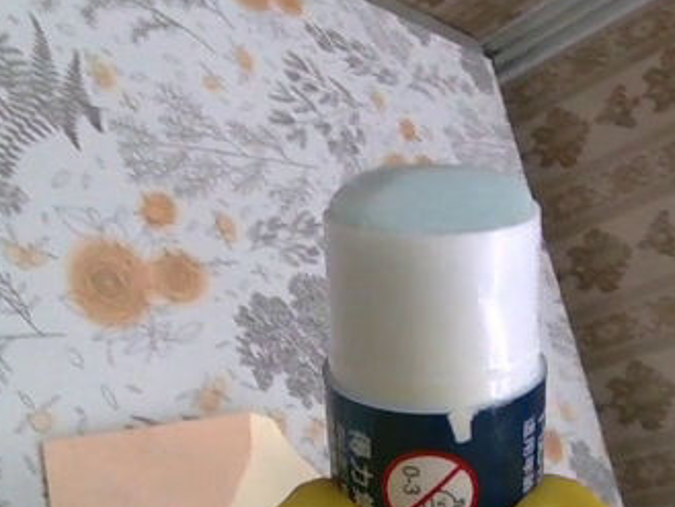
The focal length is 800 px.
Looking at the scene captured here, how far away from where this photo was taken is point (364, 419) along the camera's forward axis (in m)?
0.082

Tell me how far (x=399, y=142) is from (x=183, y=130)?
217mm

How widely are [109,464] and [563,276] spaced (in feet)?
1.886

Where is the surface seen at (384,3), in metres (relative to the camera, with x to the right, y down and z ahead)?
(0.044, -0.231, 0.733)

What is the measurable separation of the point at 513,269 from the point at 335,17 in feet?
1.965

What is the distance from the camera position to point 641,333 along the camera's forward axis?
76.5cm

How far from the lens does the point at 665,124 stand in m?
0.763

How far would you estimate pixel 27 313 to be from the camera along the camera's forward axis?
0.375 metres

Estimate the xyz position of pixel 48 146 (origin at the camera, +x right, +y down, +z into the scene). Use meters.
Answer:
(-0.144, -0.054, 0.414)

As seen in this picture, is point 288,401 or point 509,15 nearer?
point 288,401

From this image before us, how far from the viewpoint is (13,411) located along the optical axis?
0.355 metres

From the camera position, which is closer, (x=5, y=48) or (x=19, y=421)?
(x=19, y=421)

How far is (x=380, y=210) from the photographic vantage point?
0.079 meters

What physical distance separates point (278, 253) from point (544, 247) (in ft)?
1.244

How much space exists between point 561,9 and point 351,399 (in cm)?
82.4

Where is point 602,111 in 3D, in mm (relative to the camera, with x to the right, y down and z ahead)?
(277, -148, 812)

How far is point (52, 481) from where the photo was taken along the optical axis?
354mm

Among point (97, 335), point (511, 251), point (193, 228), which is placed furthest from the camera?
point (193, 228)

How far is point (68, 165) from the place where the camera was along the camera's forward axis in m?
0.418

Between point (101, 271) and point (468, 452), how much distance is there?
0.354 metres

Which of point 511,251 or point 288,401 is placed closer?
point 511,251

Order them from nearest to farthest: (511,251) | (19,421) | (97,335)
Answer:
1. (511,251)
2. (19,421)
3. (97,335)

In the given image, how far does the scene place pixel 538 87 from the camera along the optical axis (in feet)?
2.851
